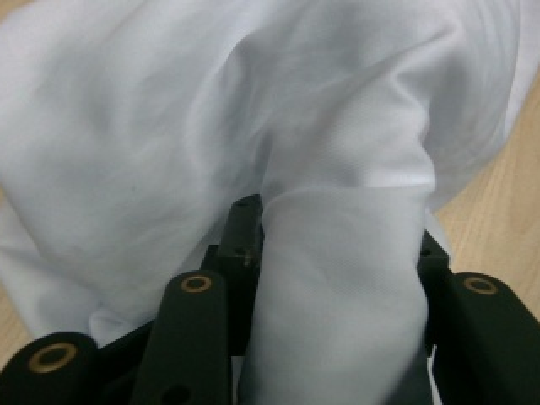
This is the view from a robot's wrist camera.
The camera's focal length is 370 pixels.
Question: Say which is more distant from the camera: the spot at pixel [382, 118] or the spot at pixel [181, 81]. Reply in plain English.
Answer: Looks like the spot at pixel [181, 81].

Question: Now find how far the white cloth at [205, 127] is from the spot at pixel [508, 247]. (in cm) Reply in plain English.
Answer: approx 12.9 cm

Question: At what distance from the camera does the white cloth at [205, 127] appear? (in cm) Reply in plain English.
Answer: Close to 11.8 cm.

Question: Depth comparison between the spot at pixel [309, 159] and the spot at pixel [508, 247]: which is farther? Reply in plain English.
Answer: The spot at pixel [508, 247] is more distant.

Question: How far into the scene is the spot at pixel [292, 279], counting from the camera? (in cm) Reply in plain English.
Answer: It's roughly 7.2 cm from the lens.

